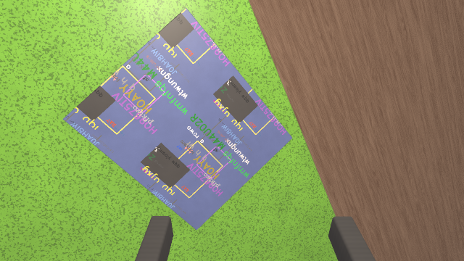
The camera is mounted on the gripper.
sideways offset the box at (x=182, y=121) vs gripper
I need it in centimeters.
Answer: 8.5 cm to the left
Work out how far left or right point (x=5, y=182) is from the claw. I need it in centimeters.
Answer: 32.6 cm to the left
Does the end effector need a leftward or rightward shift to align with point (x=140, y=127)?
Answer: Left
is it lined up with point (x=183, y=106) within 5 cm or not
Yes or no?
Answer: No
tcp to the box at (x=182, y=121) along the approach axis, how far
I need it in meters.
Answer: 0.240 m
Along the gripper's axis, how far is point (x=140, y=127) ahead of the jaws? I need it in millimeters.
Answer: 223 mm
